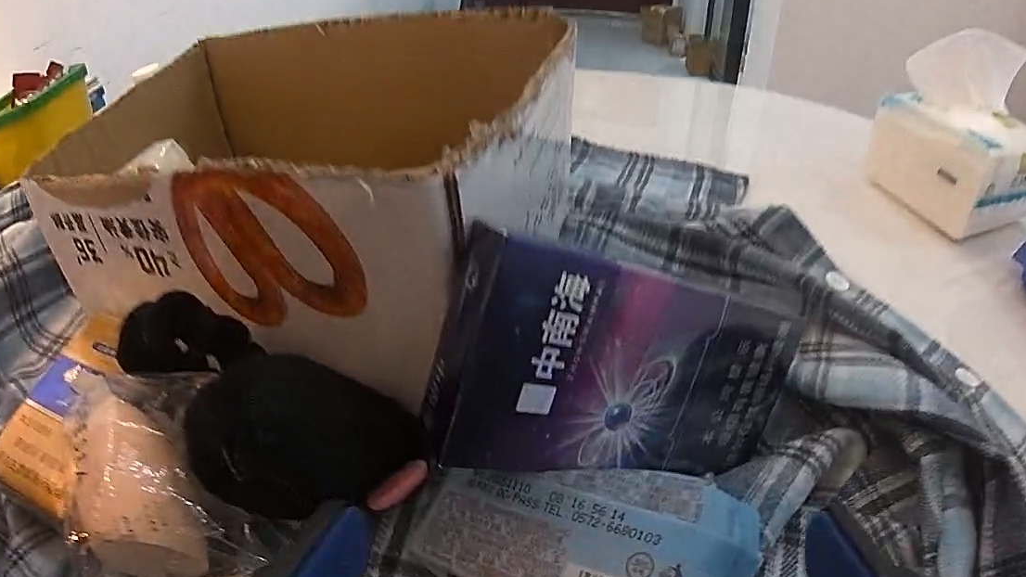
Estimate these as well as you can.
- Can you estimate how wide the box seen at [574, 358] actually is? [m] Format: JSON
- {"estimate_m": 0.048}
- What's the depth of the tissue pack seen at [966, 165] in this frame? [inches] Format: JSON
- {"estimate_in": 10.6}
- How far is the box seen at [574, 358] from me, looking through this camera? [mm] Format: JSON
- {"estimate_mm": 120}
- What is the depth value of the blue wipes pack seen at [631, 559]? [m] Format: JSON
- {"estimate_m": 0.111}
